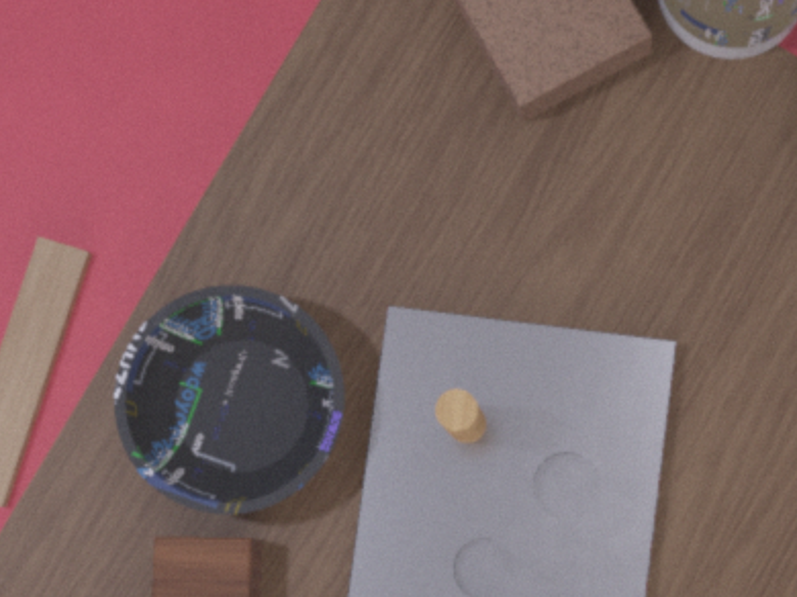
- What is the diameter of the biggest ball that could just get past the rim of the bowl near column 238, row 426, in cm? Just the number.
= 8
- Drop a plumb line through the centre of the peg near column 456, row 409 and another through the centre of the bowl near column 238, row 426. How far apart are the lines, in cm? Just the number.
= 9
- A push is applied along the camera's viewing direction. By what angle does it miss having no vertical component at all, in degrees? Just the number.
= 79
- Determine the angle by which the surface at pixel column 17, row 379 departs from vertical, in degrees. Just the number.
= 90
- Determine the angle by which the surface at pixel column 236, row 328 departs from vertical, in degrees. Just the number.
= 37
